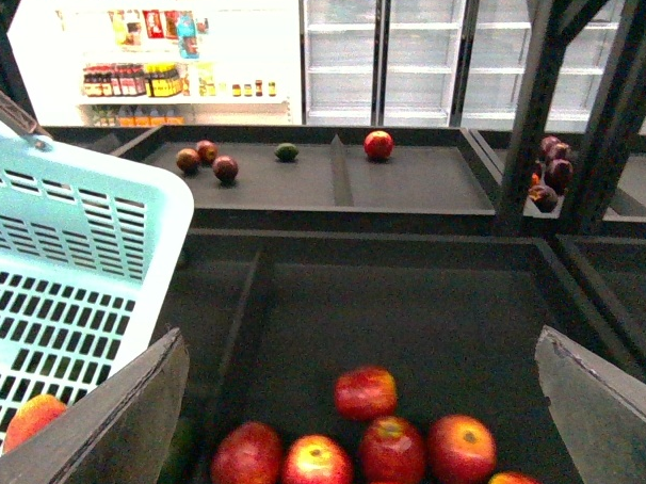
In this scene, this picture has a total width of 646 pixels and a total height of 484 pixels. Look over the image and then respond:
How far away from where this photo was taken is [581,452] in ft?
0.276

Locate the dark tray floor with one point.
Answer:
(424, 305)

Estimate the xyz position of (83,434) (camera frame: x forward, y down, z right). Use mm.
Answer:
(66, 31, -38)

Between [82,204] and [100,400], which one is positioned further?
[82,204]

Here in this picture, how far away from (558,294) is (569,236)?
0.187 metres

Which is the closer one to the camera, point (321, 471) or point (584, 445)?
point (584, 445)

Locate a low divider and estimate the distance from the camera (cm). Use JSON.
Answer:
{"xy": [244, 325], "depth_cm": 52.0}

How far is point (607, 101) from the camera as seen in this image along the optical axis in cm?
77.1

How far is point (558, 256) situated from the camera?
900mm

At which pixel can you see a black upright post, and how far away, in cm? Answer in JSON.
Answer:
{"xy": [531, 102], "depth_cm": 79.8}

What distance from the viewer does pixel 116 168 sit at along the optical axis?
13.67 inches

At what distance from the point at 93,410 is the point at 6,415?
46.3 centimetres

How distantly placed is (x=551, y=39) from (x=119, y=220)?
2.450ft

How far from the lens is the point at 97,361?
442 millimetres

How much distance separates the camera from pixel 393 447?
50.2 centimetres

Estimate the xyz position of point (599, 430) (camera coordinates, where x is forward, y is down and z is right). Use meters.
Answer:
(0.079, 0.035, 0.052)

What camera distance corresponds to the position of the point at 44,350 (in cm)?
44.2

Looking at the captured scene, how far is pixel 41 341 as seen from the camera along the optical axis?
1.497 feet

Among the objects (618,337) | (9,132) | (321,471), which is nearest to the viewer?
(9,132)

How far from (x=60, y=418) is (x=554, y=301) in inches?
34.86
